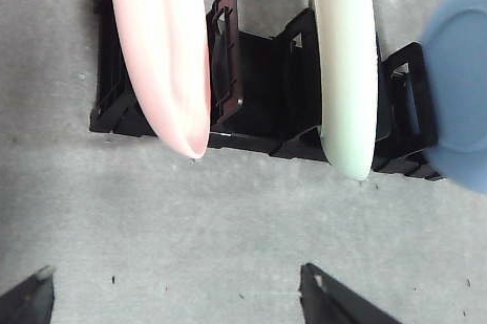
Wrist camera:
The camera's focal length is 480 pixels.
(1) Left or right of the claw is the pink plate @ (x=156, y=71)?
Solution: Left
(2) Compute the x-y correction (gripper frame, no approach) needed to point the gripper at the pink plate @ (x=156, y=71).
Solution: Left 1.3 centimetres / up 2.8 centimetres
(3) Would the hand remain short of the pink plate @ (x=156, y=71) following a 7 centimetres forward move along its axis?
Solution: Yes
